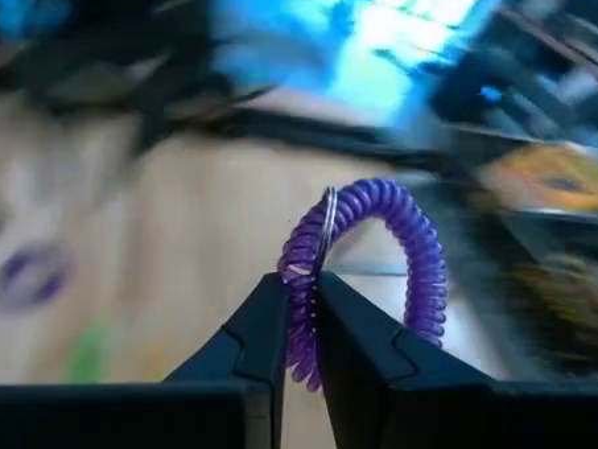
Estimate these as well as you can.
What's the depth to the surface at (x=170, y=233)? 41.8 cm.
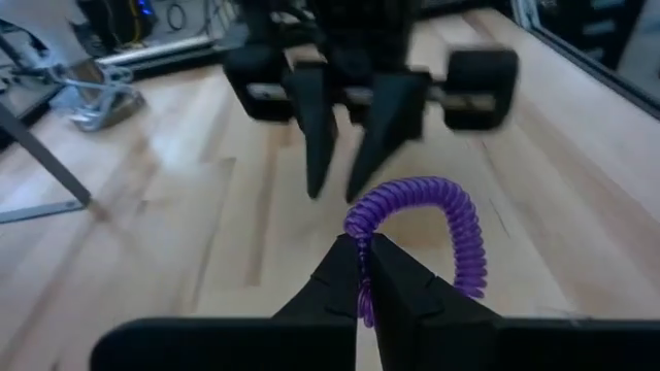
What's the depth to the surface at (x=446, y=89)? 20.4 cm.
